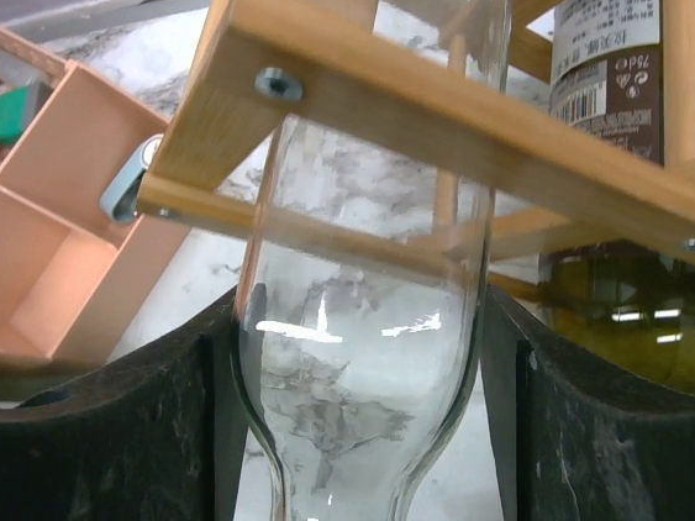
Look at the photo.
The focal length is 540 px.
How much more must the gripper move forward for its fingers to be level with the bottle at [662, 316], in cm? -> 0.8 cm
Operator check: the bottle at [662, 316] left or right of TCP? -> right
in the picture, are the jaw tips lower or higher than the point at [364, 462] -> higher
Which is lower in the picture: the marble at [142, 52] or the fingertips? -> the fingertips
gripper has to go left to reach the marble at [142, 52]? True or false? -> true
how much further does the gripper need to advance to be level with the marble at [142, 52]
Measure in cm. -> 30.7 cm
